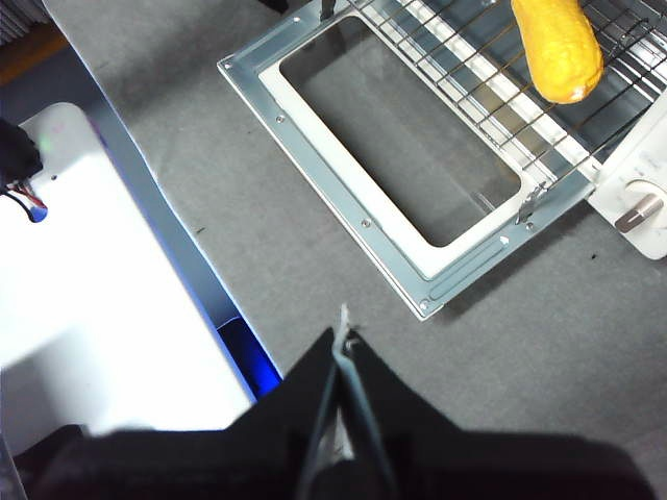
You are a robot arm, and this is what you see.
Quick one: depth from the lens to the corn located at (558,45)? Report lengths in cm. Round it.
30
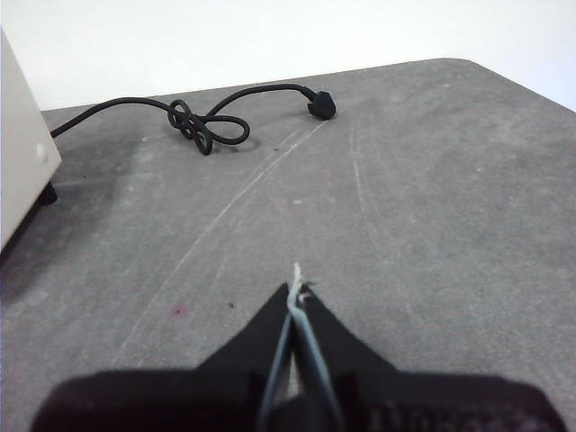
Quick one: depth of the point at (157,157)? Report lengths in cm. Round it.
49
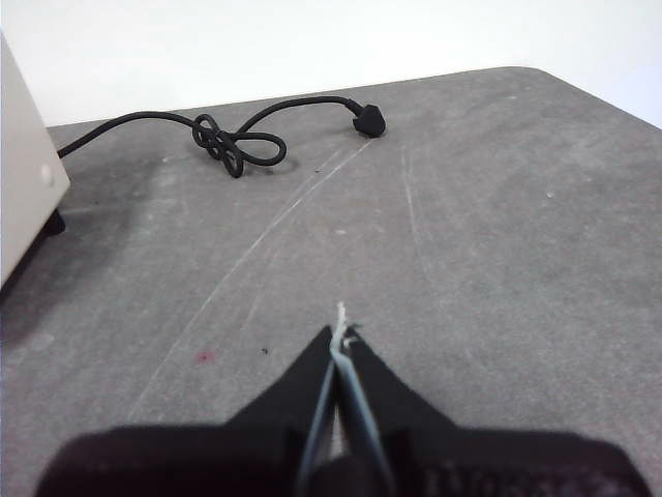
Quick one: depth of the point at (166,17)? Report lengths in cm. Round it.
63
